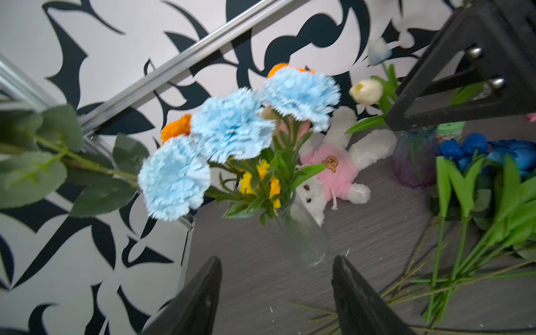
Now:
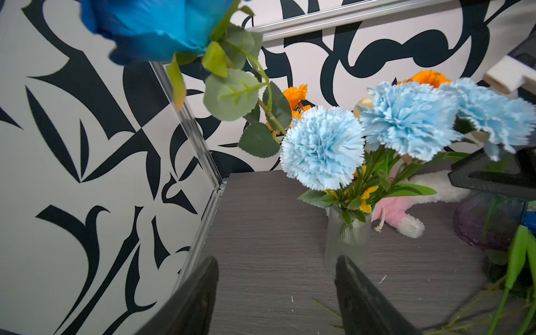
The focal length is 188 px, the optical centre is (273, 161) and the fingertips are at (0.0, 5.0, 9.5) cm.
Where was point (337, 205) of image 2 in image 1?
[261, 209]
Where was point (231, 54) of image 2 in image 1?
[19, 140]
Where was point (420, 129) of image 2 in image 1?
[229, 135]
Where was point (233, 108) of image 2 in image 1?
[36, 187]
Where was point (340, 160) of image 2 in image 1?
[176, 187]
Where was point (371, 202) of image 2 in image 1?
[280, 196]
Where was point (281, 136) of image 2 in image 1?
[137, 182]
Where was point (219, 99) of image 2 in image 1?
[9, 188]
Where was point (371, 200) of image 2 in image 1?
[281, 193]
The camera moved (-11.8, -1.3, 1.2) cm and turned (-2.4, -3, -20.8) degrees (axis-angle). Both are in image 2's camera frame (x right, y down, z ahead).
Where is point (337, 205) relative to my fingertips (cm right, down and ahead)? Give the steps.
Same point in image 1: (261, 209)
Lens distortion: small
Without the rotation = (261, 209) rotated by (2.4, 3, 20.8) degrees = (256, 195)
Disparity in x = 256 - 337 = -81 px
Pixels from centre = 256 - 273 = -17 px
Depth = (focal length * move right - pixels from centre * move ahead) / disparity = (188 * (-11.8) - (-17) * 1.2) / (-81) = (-2218.4 - (-20.4)) / (-81) = -2198 / (-81) = 27.1 cm
Right of the camera ~ 9.4 cm
Down from the camera ~ 6.0 cm
Offset = (right, down, depth) - fingertips = (9.4, 6.0, 27.1) - (0.0, 5.0, 9.5) = (9.4, 1.0, 17.6) cm
Between the fingers? no
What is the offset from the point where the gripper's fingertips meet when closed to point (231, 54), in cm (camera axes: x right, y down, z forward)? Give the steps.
Same point in image 1: (19, 140)
Lens distortion: small
Without the rotation = (19, 140) rotated by (2.4, 3, 20.8) degrees = (65, 51)
Disparity in x = 65 - 231 = -166 px
Pixels from centre = 65 - 273 = -208 px
Depth = (focal length * move right - pixels from centre * move ahead) / disparity = (188 * (-11.8) - (-208) * 1.2) / (-166) = (-2218.4 - (-249.6)) / (-166) = -1968.8 / (-166) = 11.9 cm
Right of the camera ~ -2.7 cm
Down from the camera ~ -6.4 cm
Offset = (right, down, depth) - fingertips = (-2.7, -6.4, 11.9) - (0.0, 5.0, 9.5) = (-2.7, -11.4, 2.4) cm
Between the fingers? no
